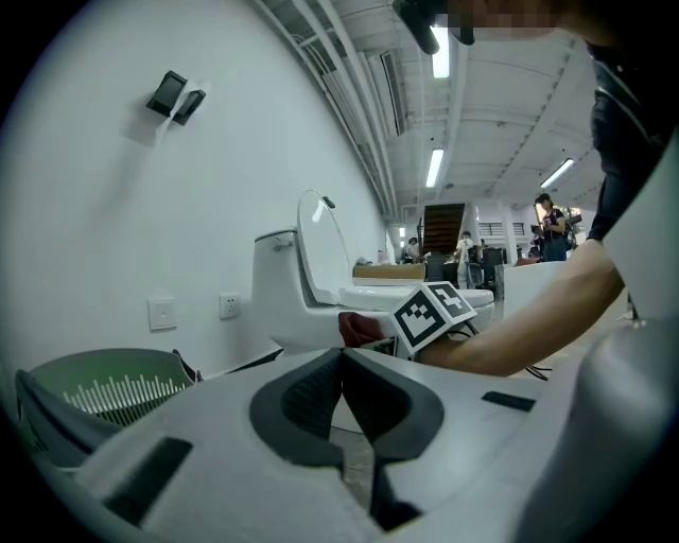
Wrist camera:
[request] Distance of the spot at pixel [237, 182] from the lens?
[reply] ~0.578 metres
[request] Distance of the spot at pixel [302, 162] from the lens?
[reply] ~1.023 metres
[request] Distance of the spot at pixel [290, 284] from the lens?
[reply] ~0.415 metres
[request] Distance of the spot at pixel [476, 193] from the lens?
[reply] ~3.424 metres
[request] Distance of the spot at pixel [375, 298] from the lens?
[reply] ~0.358 metres
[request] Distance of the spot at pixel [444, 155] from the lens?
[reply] ~2.255 metres
